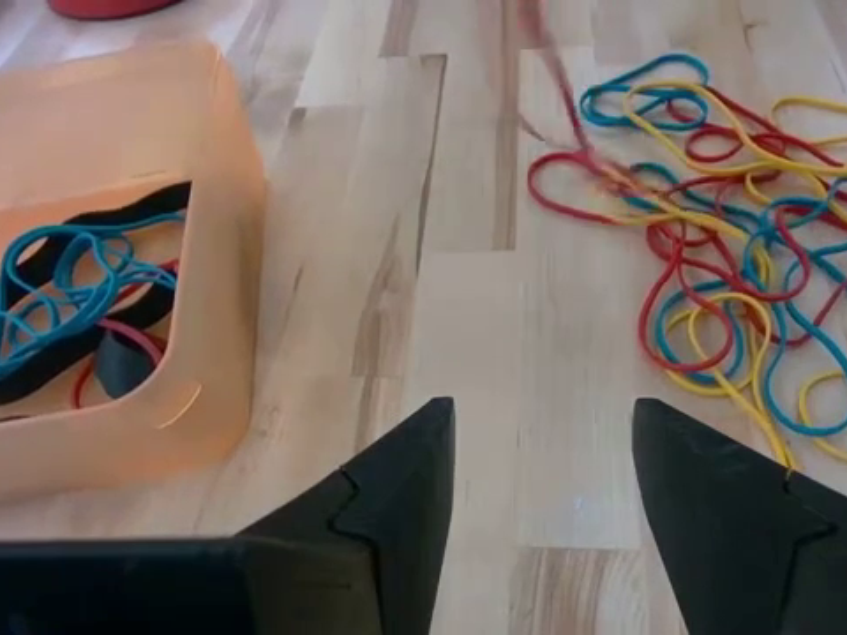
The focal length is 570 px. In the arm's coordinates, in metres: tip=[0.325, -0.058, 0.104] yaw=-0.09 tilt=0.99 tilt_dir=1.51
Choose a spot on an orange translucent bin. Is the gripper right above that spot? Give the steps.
Orange translucent bin: at (55, 141)
Where the gripper would land: (538, 559)
Offset right in the image ≈ -0.231 m
Offset up in the image ≈ 0.188 m
Image right, in the arm's axes = (cos(yaw), sin(yaw)) = (cos(-0.09), sin(-0.09)) = (0.996, -0.090)
Image up, in the arm's axes = (-sin(yaw), cos(yaw)) = (0.090, 0.996)
Move = offset right × image right + offset up × image up = -0.231 × (0.996, -0.090) + 0.188 × (0.090, 0.996) = (-0.213, 0.208) m
New position = tip + move = (0.325, -0.058) + (-0.213, 0.208) = (0.112, 0.150) m
Distance to move = √((-0.213)² + 0.208²) = 0.298 m
Lined up (within 0.02 m)? 0.298 ≥ 0.02, so no
